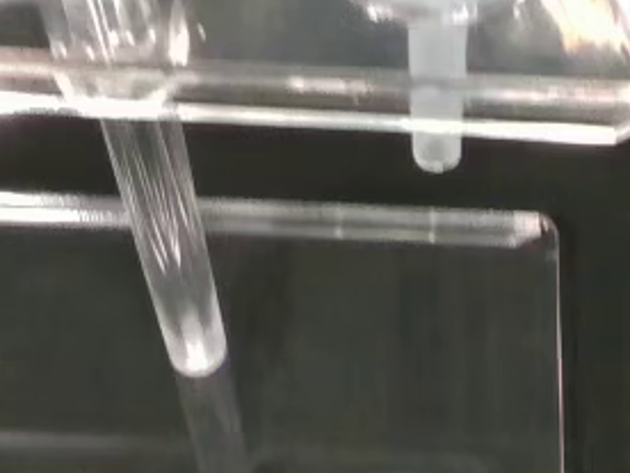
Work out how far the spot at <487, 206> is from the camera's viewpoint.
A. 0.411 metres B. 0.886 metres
A. 0.411 metres
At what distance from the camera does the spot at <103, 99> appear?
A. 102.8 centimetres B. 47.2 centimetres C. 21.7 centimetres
C. 21.7 centimetres
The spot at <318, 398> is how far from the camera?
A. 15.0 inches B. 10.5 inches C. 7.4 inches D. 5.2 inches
A. 15.0 inches
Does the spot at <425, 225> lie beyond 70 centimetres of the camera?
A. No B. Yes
A. No
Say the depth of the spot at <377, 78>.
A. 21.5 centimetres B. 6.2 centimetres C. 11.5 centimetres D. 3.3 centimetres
A. 21.5 centimetres
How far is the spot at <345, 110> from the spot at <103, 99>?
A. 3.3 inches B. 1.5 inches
B. 1.5 inches
